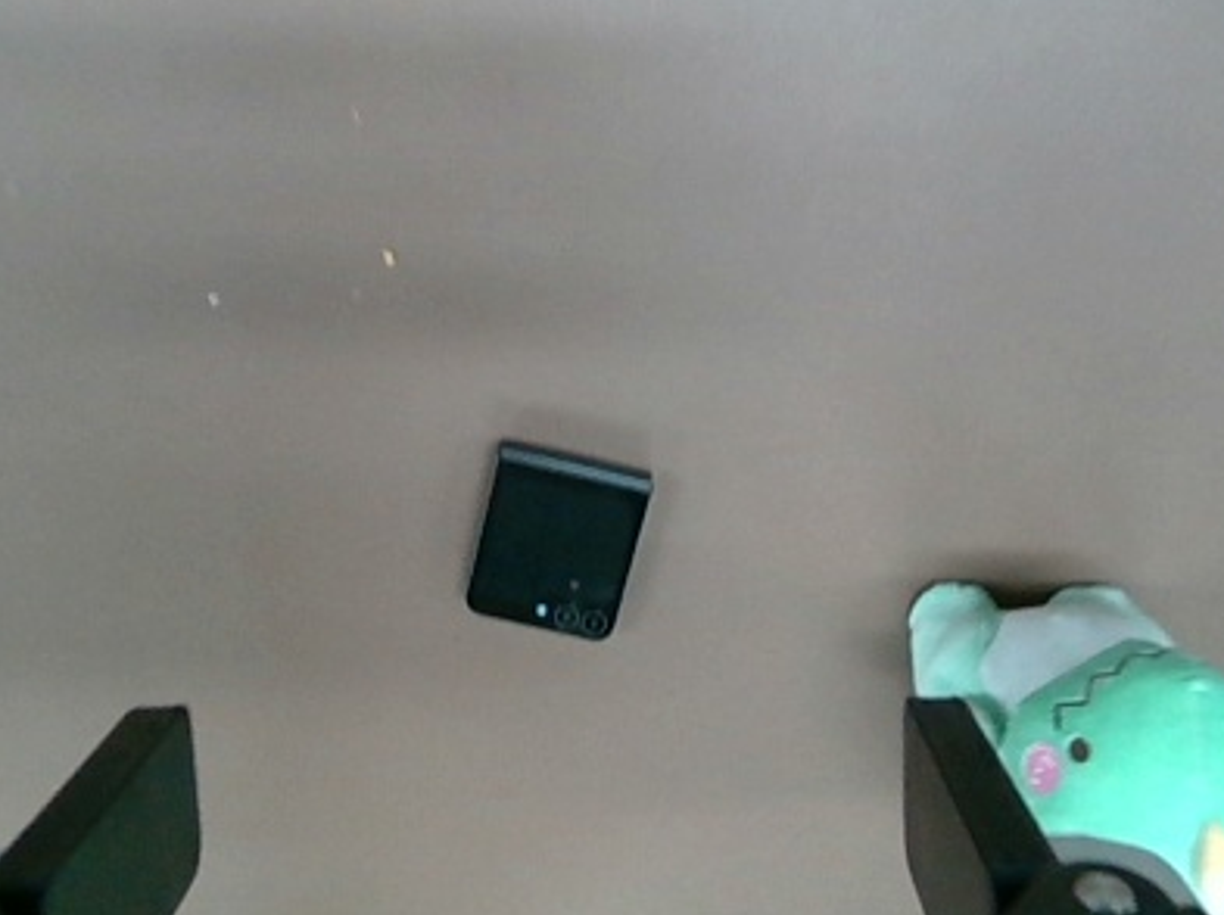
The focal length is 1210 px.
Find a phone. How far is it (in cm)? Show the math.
Position in the image: (565, 515)
Edge pixels: (484, 524), (629, 558)
Size in the image = sqrt((629 - 484)^2 + (558 - 524)^2) = 149 px
Actual size ≈ 6.8 cm
Depth = focal length * actual size / size in the image = 1210 * 6.8 / 149 = 55.2 cm
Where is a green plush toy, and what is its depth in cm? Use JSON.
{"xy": [1132, 745], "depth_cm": 40.7}
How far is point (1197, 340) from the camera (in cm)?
53.6
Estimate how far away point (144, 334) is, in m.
0.538
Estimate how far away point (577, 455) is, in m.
0.550
